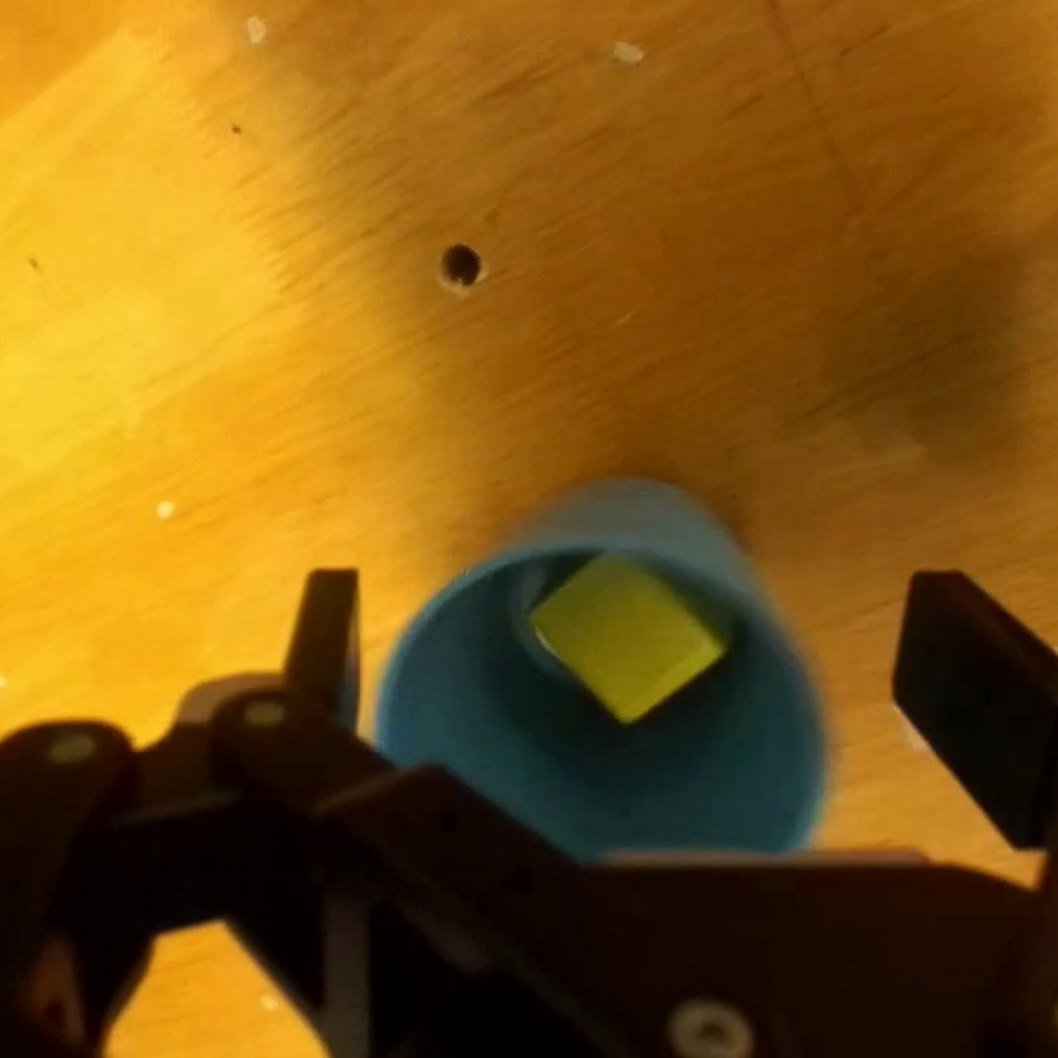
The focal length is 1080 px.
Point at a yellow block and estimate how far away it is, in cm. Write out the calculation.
Pixel: (628, 635)
Opposite edges: (569, 576), (681, 688)
Size in the image = √((681 − 569)² + (688 − 576)²) = 158 px
Real size ≈ 3.6 cm
Depth = focal length × real size / size in the image = 1080 × 3.6 / 158 = 24.6 cm
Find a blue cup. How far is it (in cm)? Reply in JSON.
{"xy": [444, 689], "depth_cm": 24.9}
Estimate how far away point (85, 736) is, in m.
0.108
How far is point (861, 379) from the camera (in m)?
0.233
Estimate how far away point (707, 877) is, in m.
0.095
